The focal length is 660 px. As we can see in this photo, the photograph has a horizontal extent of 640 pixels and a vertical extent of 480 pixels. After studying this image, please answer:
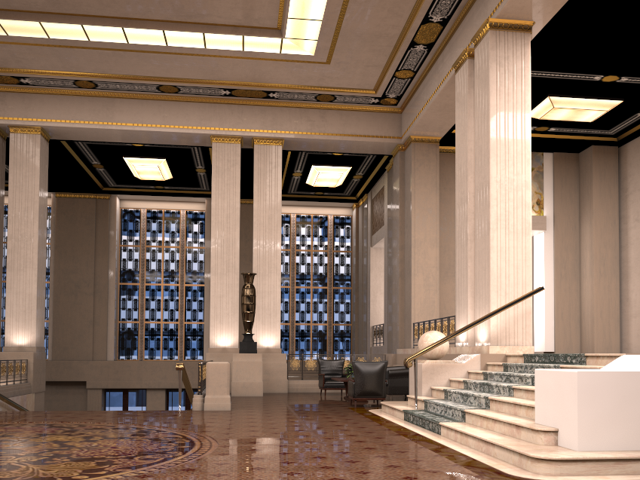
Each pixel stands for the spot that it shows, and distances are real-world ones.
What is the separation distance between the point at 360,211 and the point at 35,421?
1611 cm

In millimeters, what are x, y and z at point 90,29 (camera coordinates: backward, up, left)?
(-13800, 4096, 4512)

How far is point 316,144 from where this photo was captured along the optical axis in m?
17.6

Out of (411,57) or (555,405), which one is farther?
(411,57)

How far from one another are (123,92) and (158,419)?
988cm

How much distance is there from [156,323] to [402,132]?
1128 centimetres

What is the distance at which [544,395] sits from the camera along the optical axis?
595 cm

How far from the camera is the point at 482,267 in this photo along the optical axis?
428 inches

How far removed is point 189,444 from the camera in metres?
6.76

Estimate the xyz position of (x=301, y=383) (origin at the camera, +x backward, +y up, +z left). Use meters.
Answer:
(-16.10, -3.52, 0.45)

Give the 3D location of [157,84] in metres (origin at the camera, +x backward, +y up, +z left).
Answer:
(-16.18, 3.59, 3.77)

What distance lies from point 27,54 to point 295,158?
7.29 meters

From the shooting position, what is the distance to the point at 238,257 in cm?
1658

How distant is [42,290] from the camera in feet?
53.6

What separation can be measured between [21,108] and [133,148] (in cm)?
304

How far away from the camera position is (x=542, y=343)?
17290 millimetres

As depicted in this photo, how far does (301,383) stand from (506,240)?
289 inches

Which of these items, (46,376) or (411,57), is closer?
(411,57)

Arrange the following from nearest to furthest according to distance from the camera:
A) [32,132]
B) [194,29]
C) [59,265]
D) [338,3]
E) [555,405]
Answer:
[555,405] → [338,3] → [194,29] → [32,132] → [59,265]

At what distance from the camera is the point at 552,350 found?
17.1m

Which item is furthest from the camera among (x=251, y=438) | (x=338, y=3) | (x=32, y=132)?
(x=32, y=132)

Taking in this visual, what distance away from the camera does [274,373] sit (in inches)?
626

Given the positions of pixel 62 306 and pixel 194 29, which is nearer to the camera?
pixel 194 29
